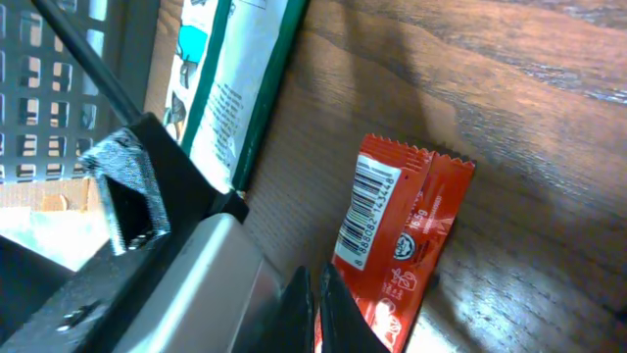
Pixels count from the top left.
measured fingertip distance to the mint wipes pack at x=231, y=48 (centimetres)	13.0
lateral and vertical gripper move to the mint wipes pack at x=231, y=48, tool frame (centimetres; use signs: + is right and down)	-4.2, -6.3
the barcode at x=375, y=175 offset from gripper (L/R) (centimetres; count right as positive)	2.1
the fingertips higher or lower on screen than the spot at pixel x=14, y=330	higher
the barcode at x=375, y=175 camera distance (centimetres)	10.4
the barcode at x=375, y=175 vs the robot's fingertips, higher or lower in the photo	higher
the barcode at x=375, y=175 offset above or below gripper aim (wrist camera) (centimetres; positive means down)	-2.8
